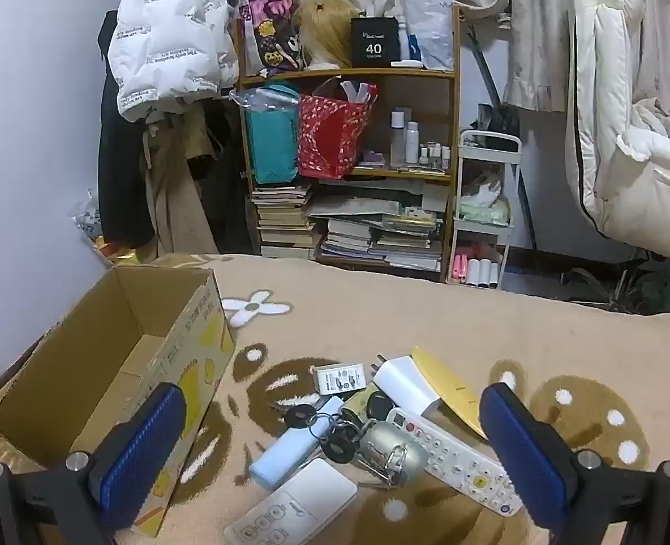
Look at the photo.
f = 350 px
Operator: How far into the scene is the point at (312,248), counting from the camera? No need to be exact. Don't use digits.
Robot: one hundred twenty-three centimetres
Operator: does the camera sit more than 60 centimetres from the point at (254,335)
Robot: no
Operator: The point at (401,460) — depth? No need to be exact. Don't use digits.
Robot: twenty-three centimetres
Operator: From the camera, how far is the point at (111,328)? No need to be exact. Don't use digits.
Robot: thirty-six centimetres
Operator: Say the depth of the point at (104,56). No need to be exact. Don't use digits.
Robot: seventy-eight centimetres
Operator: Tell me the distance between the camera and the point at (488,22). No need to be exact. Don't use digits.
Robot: ninety-one centimetres
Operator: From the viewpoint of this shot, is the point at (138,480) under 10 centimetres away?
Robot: yes
